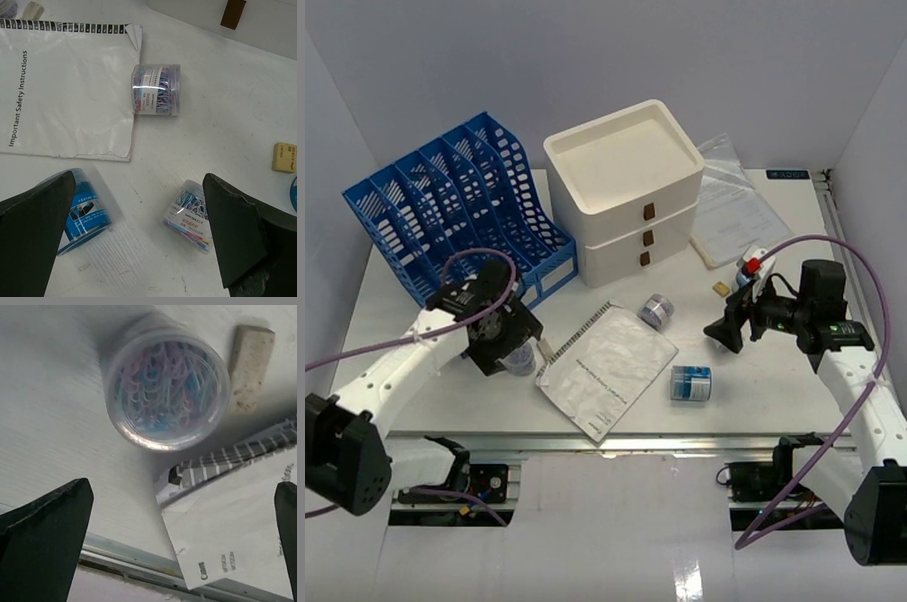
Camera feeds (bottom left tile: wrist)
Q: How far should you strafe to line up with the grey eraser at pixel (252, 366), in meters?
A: From here, 0.039 meters right.
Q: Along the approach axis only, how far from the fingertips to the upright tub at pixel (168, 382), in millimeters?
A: 49 millimeters ahead.
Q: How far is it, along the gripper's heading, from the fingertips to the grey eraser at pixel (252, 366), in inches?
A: Something like 3.5 inches.
